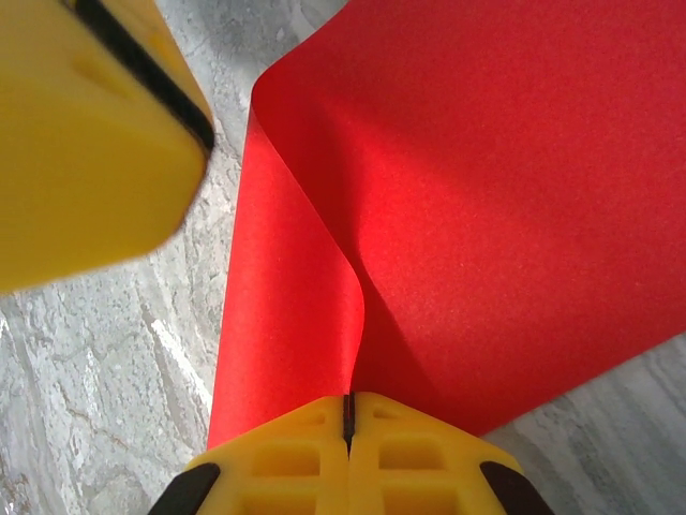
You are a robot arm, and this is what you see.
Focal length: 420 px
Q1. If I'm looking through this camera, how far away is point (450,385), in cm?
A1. 8.5

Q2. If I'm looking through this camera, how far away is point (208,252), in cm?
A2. 12.2

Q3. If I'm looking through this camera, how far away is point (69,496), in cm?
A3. 15.7

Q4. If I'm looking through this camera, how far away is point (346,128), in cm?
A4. 9.7

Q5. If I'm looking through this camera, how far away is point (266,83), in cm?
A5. 11.0

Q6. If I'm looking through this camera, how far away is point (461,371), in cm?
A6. 8.4

